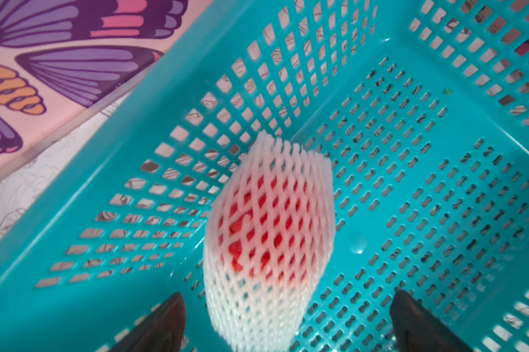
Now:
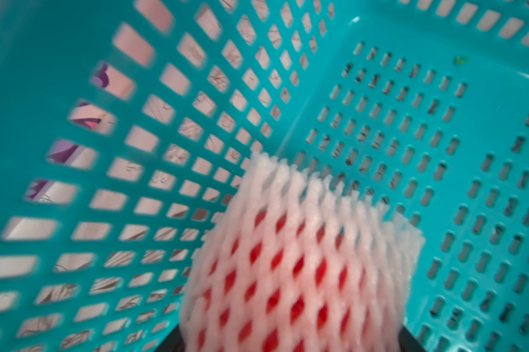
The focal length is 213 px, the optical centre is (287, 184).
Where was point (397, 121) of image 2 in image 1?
[395, 121]
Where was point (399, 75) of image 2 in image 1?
[405, 89]
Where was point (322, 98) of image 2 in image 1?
[349, 90]
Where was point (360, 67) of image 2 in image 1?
[380, 76]
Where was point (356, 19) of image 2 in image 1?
[387, 39]
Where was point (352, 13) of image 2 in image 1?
[386, 34]
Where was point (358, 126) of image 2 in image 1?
[368, 117]
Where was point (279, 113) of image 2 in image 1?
[317, 92]
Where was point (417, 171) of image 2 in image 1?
[398, 158]
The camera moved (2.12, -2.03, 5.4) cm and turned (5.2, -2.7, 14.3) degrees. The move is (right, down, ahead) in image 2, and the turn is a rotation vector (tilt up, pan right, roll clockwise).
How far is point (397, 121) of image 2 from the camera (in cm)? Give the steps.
Same point in image 1: (395, 121)
Lens distortion: small
With the camera's turn undone = (395, 121) rotated by (-5.2, 2.7, -14.3) degrees = (388, 115)
Parallax in x = 388 - 397 = -9 px, too small to triangulate
Depth by eye ~ 12.4 cm
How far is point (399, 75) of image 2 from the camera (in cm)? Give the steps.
Same point in image 1: (405, 89)
Lens distortion: small, but non-square pixels can throw off triangulation
Depth by eye ~ 12.7 cm
